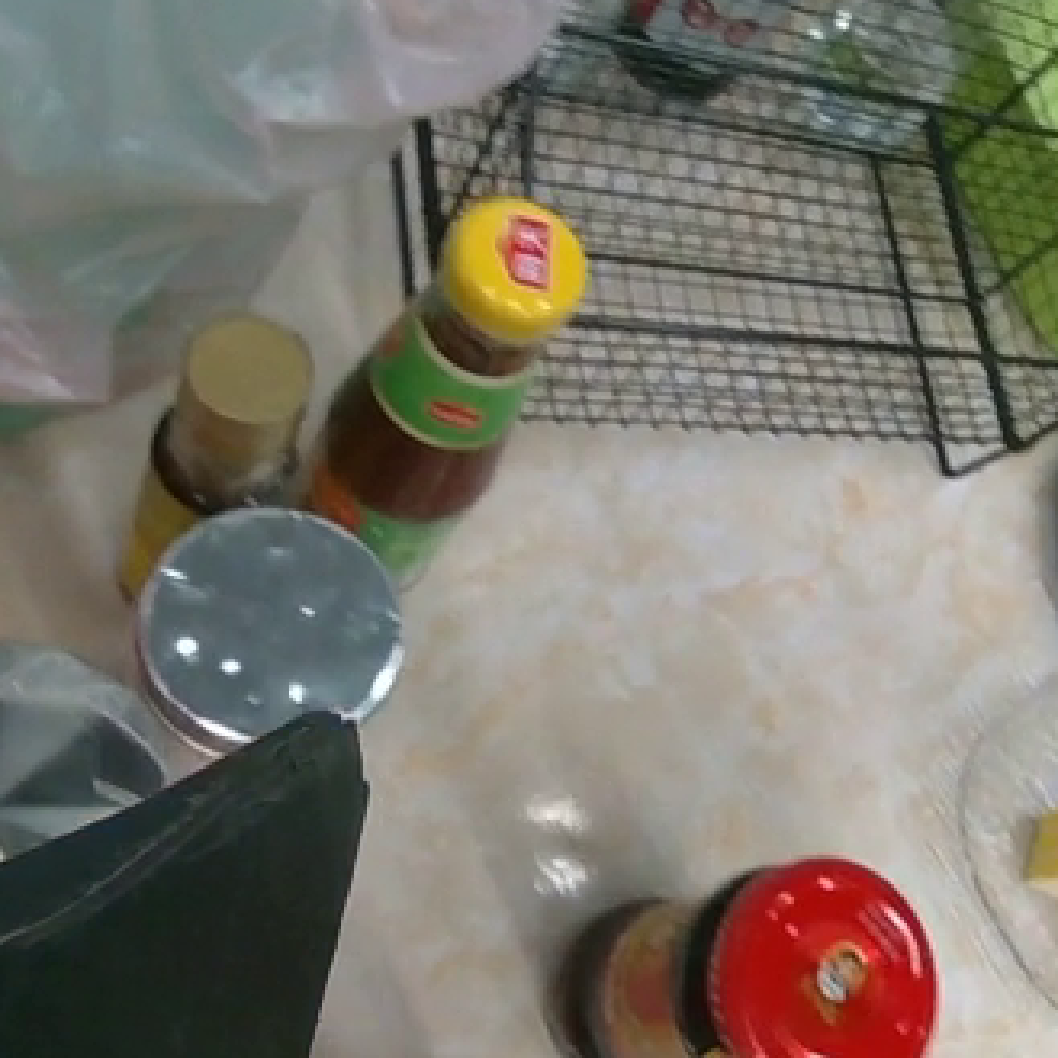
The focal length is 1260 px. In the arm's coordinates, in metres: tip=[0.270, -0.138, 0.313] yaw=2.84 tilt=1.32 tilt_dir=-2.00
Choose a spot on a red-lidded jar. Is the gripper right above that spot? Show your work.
Red-lidded jar: pixel (786, 995)
Going straight down, the gripper lands at: (316, 983)
Offset right in the picture: about 0.097 m
Offset up in the picture: about -0.011 m
Picture right, in the arm's axes = (cos(yaw), sin(yaw)) = (cos(2.84), sin(2.84)) = (-0.955, 0.297)
Picture up, in the arm's axes = (-sin(yaw), cos(yaw)) = (-0.297, -0.955)
Move = offset right * picture right + offset up * picture up = 0.097 * (-0.955, 0.297) + (-0.011) * (-0.297, -0.955) = (-0.089, 0.039) m
Target = tip + move = (0.270, -0.138) + (-0.089, 0.039) = (0.181, -0.099) m
Length of the move = sqrt((-0.089)^2 + 0.039^2) = 0.097 m
Lined up (within 0.02 m)? 0.097 >= 0.02, so no
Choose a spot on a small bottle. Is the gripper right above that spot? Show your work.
Small bottle: pixel (226, 432)
Going straight down, the gripper lands at: (316, 983)
Offset right in the picture: about -0.057 m
Offset up in the picture: about 0.107 m
Picture right, in the arm's axes = (cos(yaw), sin(yaw)) = (cos(2.84), sin(2.84)) = (-0.955, 0.297)
Picture up, in the arm's axes = (-sin(yaw), cos(yaw)) = (-0.297, -0.955)
Move = offset right * picture right + offset up * picture up = -0.057 * (-0.955, 0.297) + 0.107 * (-0.297, -0.955) = (0.023, -0.119) m
Target = tip + move = (0.270, -0.138) + (0.023, -0.119) = (0.293, -0.257) m
Length of the move = sqrt(0.023^2 + (-0.119)^2) = 0.121 m
Lined up (within 0.02 m)? 0.121 >= 0.02, so no
